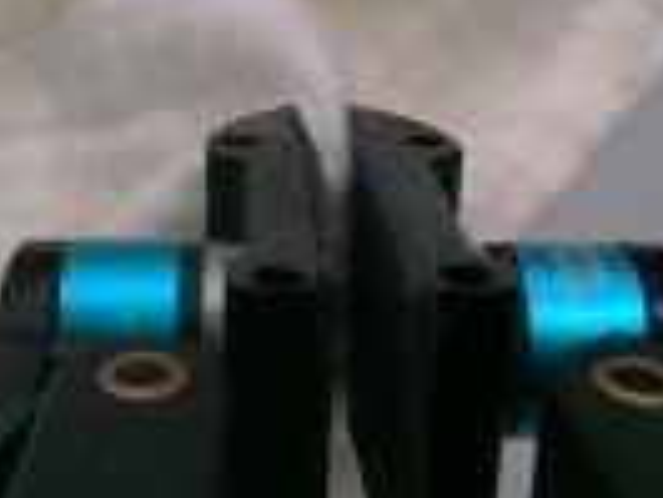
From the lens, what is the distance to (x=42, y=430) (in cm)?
6.6

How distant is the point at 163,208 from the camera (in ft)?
0.42

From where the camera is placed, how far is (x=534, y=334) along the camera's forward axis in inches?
3.33

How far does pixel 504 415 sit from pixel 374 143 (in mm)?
35

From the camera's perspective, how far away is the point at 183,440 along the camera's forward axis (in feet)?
0.22

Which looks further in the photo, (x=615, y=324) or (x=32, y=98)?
(x=32, y=98)

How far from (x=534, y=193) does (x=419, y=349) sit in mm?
75

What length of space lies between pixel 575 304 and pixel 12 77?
3.81 inches

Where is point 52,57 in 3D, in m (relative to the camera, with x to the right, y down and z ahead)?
(-0.040, -0.027, 0.150)

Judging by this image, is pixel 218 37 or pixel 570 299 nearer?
pixel 570 299

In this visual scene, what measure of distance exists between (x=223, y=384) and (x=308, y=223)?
0.072 feet

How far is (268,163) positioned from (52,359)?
0.03 meters

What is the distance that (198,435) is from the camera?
6.6 centimetres

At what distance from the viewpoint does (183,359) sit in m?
0.07

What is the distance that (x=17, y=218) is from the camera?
0.14 meters

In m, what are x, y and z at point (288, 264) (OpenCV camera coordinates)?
(-0.003, 0.001, 0.082)

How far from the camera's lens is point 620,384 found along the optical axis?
7.6 centimetres

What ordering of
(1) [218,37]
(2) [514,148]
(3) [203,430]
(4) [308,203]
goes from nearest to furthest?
1. (3) [203,430]
2. (4) [308,203]
3. (1) [218,37]
4. (2) [514,148]

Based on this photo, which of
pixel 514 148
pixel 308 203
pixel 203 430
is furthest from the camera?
pixel 514 148

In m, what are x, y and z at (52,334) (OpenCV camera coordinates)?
(-0.021, 0.007, 0.083)

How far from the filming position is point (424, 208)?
0.303 ft
